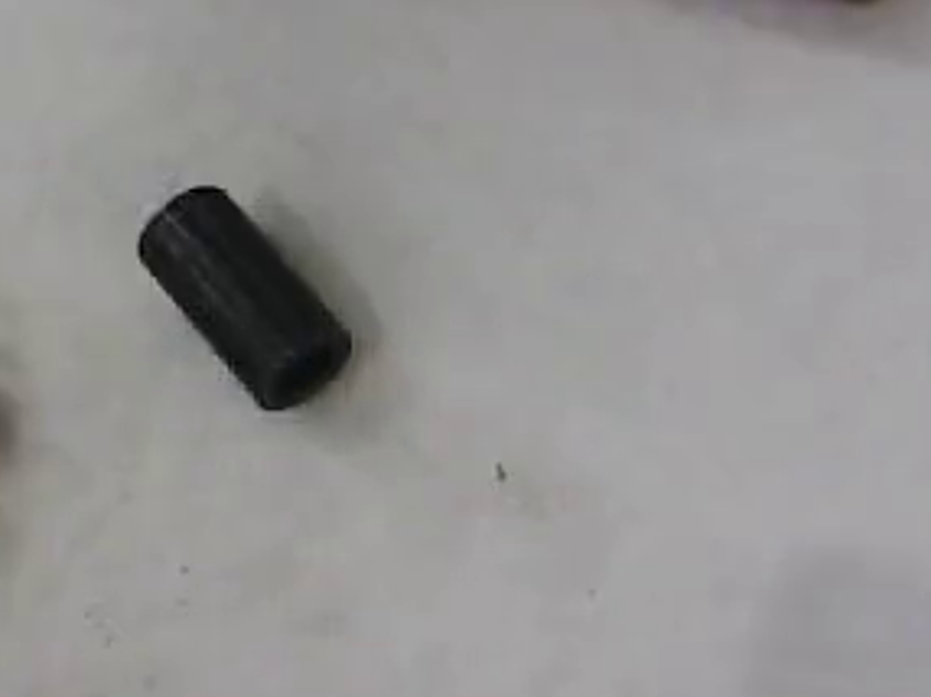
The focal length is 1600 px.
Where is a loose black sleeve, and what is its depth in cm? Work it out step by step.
Position in the image: (245, 301)
Edges: (166, 203), (321, 388)
Size in pixels = sqrt((321 - 166)^2 + (388 - 203)^2) = 241 px
True size: about 3.8 cm
Distance = focal length * true size / size in pixels = 1600 * 3.8 / 241 = 25.2 cm
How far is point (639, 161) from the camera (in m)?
0.253
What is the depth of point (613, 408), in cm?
24.2
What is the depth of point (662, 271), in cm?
24.7
